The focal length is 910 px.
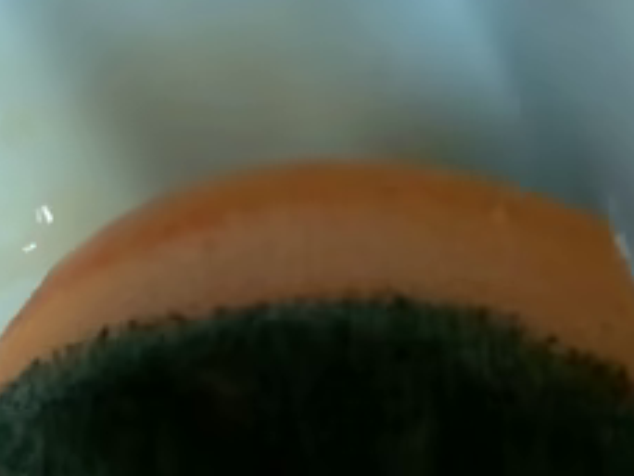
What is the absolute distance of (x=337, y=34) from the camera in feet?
0.371

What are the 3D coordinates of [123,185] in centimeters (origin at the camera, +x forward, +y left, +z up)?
(10.7, 2.3, 0.6)

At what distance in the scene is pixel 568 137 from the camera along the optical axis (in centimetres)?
12.6

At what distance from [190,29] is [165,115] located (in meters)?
0.010

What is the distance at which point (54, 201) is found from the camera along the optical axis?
0.104m

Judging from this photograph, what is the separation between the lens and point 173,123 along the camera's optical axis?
10.8cm

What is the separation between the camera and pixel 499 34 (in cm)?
11.9

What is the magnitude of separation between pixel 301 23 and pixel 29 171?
37mm

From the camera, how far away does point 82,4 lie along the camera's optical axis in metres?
0.101

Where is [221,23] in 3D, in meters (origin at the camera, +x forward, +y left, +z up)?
(0.107, 0.011, 0.025)

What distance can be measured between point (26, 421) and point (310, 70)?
0.179 ft

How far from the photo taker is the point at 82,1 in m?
0.101

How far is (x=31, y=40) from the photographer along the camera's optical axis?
0.099m

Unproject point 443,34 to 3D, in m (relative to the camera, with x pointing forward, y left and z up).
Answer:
(0.118, -0.017, 0.027)

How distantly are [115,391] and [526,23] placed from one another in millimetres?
74

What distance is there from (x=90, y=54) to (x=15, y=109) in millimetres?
10

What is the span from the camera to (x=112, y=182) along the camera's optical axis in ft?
0.348
